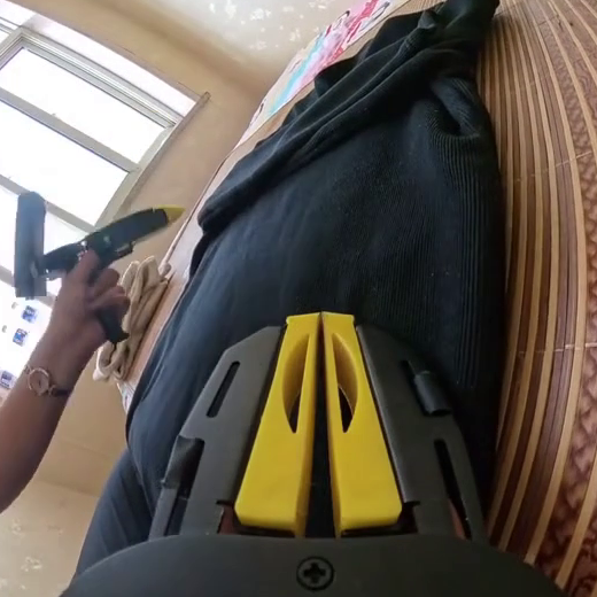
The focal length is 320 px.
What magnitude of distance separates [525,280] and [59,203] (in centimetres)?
227.3

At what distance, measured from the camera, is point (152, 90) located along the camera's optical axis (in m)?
1.860

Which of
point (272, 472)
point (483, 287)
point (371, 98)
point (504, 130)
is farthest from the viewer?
point (371, 98)

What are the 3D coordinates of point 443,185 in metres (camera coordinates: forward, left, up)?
(0.173, -0.085, 0.068)

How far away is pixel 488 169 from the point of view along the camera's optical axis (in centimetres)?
15.6

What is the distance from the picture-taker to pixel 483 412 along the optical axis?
0.104 metres

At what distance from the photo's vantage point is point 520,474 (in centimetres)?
8.6

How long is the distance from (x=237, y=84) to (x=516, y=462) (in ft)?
8.234

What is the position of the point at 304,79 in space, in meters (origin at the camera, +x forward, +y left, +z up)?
(0.971, -0.013, 0.753)

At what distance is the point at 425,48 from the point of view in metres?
0.229

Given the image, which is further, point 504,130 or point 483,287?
point 504,130

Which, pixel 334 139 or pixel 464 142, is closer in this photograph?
pixel 464 142

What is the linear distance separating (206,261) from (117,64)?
7.307 feet

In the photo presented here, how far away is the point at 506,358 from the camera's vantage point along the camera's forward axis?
0.115 meters

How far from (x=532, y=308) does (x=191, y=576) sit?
0.480 feet

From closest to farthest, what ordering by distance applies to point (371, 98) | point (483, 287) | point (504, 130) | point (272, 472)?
1. point (272, 472)
2. point (483, 287)
3. point (504, 130)
4. point (371, 98)

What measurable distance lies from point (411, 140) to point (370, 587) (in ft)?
0.877

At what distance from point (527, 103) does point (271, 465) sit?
257 mm

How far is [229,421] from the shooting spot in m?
0.077

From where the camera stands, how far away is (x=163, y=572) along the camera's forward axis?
0.040m

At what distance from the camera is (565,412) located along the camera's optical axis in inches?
3.30

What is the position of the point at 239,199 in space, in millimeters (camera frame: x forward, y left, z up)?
(478, 91, 152)

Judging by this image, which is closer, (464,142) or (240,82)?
(464,142)
